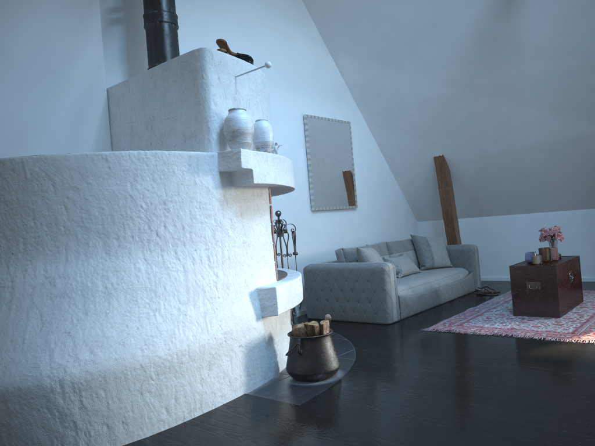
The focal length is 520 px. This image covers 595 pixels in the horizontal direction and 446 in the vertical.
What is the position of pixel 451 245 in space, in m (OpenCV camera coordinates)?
(2.09, 0.30, 7.02)

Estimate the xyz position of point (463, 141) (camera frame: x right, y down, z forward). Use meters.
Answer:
(2.22, -1.08, 6.88)

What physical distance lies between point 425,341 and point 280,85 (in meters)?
3.39

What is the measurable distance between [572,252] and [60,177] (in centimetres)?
643

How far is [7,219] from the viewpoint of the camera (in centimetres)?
294

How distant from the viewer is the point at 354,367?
3.74 metres

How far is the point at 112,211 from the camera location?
302 cm

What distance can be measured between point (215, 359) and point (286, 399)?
0.50 metres

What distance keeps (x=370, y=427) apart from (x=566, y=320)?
2.89 metres

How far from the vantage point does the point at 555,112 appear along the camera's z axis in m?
6.02

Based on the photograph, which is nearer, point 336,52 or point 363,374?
point 363,374

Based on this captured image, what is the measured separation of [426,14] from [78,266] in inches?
189

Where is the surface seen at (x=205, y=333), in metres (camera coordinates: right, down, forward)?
(-0.56, 0.67, 3.13)

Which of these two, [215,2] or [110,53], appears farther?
[215,2]

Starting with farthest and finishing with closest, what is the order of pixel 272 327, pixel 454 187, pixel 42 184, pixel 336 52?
1. pixel 454 187
2. pixel 336 52
3. pixel 272 327
4. pixel 42 184

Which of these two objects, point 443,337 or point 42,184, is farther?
point 443,337

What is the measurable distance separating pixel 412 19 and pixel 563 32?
1.61 m

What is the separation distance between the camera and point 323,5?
21.0 feet

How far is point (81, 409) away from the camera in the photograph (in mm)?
2583

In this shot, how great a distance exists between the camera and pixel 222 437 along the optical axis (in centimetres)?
268

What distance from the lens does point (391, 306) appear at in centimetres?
516

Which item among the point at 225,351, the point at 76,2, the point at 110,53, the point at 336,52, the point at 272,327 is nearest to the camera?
the point at 225,351

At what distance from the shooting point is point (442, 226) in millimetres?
8092
